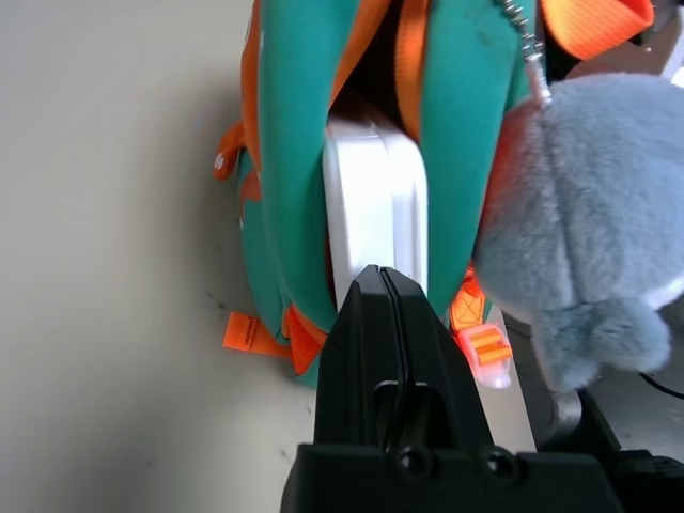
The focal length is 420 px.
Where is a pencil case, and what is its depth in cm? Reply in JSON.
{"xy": [376, 204], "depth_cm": 13.0}
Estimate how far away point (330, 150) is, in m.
0.130
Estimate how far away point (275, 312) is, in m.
0.242
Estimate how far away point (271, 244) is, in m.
0.154
